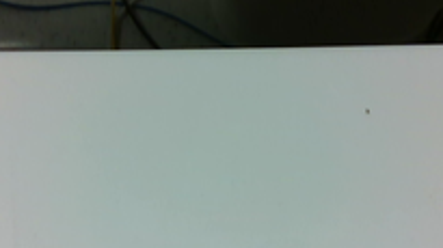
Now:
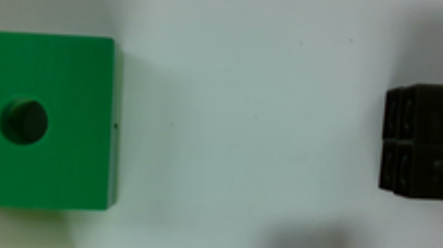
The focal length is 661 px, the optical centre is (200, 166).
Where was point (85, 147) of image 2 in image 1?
out of view
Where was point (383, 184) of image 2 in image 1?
out of view
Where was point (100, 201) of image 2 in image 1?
out of view
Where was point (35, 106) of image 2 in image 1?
out of view
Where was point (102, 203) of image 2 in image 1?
out of view
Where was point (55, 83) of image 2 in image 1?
out of view
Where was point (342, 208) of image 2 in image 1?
out of view
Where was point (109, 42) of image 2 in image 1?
out of view
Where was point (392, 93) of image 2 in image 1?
out of view
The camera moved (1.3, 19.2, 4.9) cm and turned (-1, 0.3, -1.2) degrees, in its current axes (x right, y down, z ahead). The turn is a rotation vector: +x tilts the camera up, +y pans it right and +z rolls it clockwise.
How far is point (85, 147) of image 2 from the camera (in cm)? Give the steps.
Match in image 1: out of view, so can't triangulate
Depth by eye ≈ 22.9 cm
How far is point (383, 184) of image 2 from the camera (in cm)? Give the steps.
Match in image 1: out of view, so can't triangulate
Depth by eye ≈ 25.5 cm
